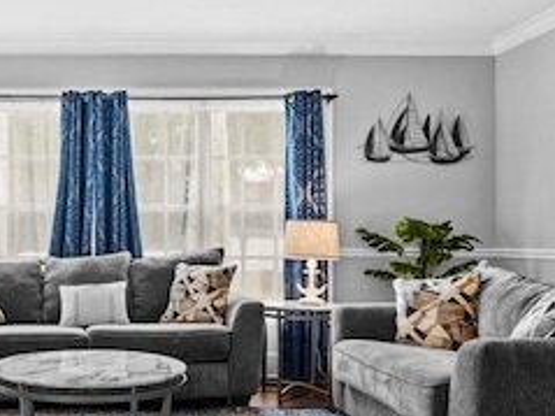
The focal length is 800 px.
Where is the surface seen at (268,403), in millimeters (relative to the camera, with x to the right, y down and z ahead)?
(-69, 1197, 4990)

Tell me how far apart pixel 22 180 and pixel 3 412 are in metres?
1.94

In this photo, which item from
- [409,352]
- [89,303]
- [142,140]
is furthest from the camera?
[142,140]

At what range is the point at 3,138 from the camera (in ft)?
18.5

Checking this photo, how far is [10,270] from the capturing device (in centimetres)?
508

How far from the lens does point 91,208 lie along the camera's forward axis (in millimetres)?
5581

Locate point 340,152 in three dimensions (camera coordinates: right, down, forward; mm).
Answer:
(421, -402, 6178)

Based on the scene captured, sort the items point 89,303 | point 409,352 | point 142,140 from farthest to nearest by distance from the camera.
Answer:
point 142,140 > point 89,303 > point 409,352

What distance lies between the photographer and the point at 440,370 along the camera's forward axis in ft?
11.1

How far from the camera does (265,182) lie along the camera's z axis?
610 centimetres

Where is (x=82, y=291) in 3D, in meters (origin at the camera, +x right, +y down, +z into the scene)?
(-1.24, 0.54, 5.01)

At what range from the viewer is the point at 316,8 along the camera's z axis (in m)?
5.18

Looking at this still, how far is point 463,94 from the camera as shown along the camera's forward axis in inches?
251

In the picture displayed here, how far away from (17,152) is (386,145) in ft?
8.88

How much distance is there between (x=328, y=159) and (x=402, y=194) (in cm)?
62

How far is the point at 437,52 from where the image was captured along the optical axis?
6.29m

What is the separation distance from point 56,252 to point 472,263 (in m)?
2.97

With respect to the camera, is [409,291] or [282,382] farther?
[282,382]

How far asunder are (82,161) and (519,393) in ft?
11.7

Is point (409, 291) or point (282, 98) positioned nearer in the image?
point (409, 291)

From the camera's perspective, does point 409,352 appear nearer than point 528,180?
Yes

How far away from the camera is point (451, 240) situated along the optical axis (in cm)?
592

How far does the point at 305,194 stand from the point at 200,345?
170cm
